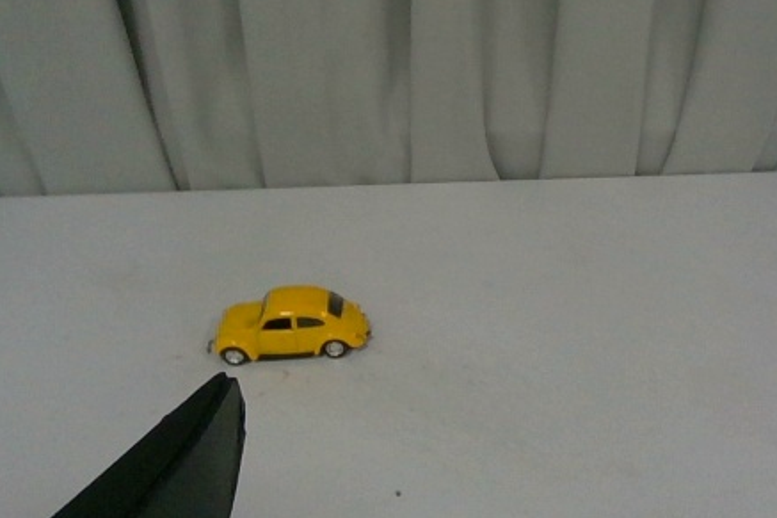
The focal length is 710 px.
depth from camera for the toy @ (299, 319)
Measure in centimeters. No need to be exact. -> approximately 46 cm
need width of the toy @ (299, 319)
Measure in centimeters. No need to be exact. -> approximately 5 cm
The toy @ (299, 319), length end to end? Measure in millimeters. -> approximately 99 mm
